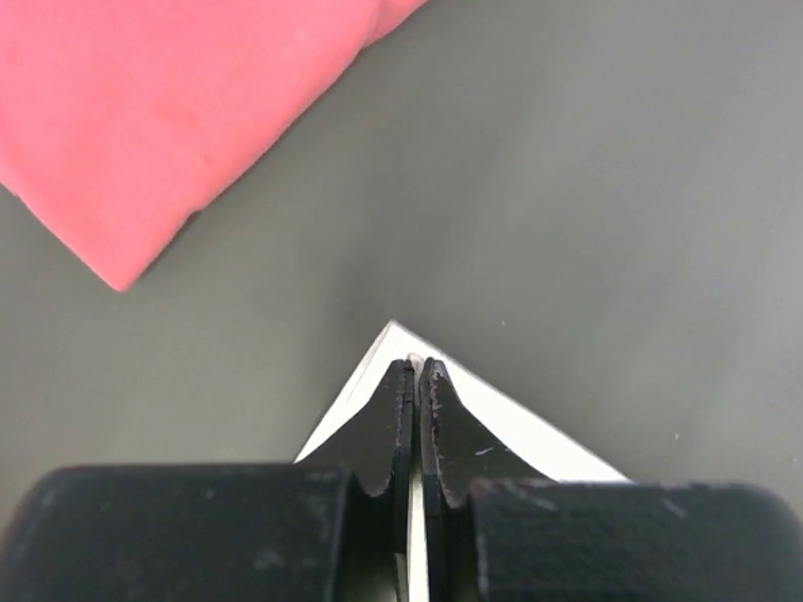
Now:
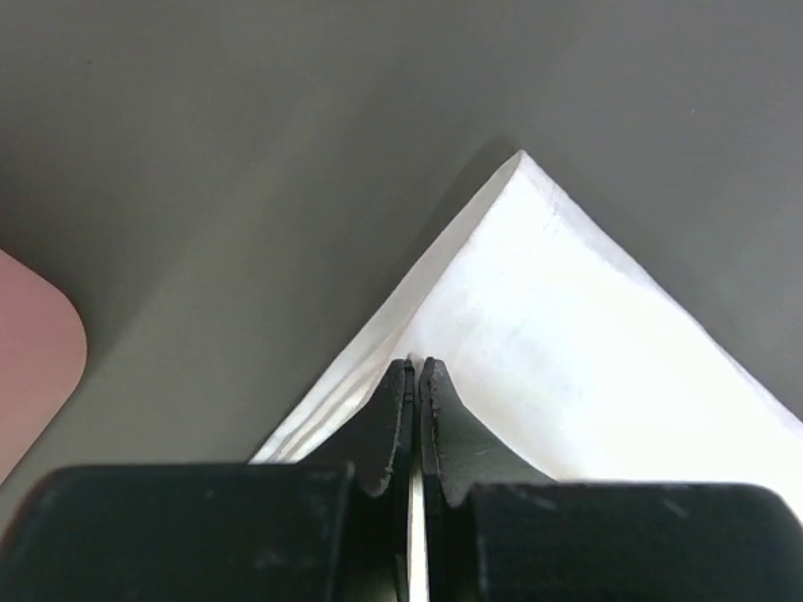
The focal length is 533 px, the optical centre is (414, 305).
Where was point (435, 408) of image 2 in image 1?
on the gripper
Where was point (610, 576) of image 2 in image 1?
on the gripper
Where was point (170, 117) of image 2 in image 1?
[28, 422]
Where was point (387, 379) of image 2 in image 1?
on the gripper
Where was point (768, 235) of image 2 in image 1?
[607, 417]
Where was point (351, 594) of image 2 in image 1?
on the gripper
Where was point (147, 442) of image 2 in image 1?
out of view
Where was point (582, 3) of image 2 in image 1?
[376, 251]
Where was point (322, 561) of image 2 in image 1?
on the gripper
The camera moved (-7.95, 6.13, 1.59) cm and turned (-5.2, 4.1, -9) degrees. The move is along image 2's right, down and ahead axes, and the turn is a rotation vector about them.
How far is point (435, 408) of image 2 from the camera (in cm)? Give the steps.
Match in image 1: it moves with the camera, so can't triangulate
Depth ≈ 10.4 cm
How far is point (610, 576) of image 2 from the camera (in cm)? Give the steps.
Match in image 1: it moves with the camera, so can't triangulate
Depth ≈ 3.0 cm
